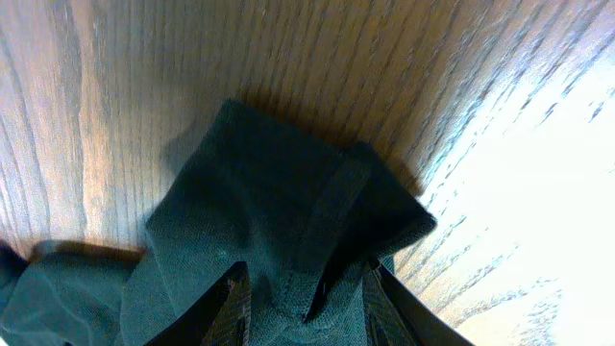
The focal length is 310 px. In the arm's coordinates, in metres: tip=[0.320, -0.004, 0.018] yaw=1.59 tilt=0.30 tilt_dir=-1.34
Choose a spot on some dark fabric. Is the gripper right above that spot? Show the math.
Dark fabric: pixel (284, 203)
Spot straight below the gripper: (303, 285)
Offset right in the image ≈ -0.010 m
Offset up in the image ≈ 0.021 m
Image right, in the arm's axes = (cos(yaw), sin(yaw)) = (cos(1.59), sin(1.59)) = (-0.019, 1.000)
Image up, in the arm's axes = (-sin(yaw), cos(yaw)) = (-1.000, -0.019)
Move = offset right × image right + offset up × image up = -0.010 × (-0.019, 1.000) + 0.021 × (-1.000, -0.019) = (-0.021, -0.010) m
Target = tip + move = (0.320, -0.004) + (-0.021, -0.010) = (0.299, -0.014) m
Distance to move = √((-0.021)² + (-0.010)²) = 0.023 m
Lined up (within 0.02 m)? 0.023 ≥ 0.02, so no
